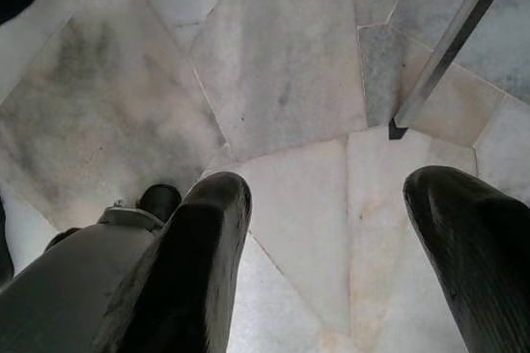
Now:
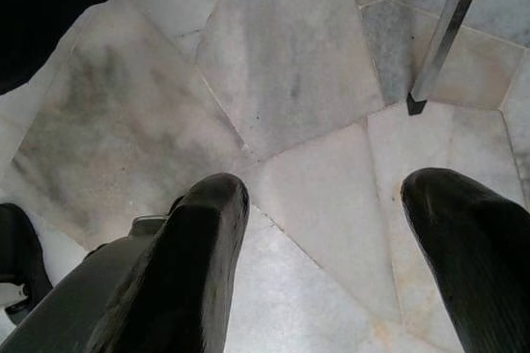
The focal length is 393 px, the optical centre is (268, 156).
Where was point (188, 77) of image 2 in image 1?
[180, 68]
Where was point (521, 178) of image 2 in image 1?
hidden
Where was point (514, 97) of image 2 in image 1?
[488, 138]
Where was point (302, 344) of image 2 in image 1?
[252, 345]
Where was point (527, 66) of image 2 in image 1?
[505, 110]
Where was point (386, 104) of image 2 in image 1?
[369, 125]
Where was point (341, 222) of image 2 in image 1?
[307, 232]
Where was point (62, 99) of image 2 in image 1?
[48, 69]
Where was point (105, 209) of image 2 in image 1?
[77, 186]
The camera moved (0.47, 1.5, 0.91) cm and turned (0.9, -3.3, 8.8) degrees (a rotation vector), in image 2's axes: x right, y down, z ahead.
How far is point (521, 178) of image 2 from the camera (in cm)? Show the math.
Match in image 1: hidden, so can't triangulate
Estimated depth ≈ 64.8 cm
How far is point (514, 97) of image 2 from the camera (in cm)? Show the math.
Match in image 1: (488, 138)
Lens distortion: small
Corrected for the turn = (488, 138) rotated by (-0.9, 3.3, -8.8) degrees = (513, 107)
Disparity in y = 107 - 97 = 10 px
Pixels from centre = 107 - 156 = -49 px
Depth = (focal length * move down - pixels from centre * move ahead) / disparity = (393 * 1.5 - (-49) * 0.91) / 10 = (589.5 - (-44.59)) / 10 = 634.09 / 10 = 63.4 cm
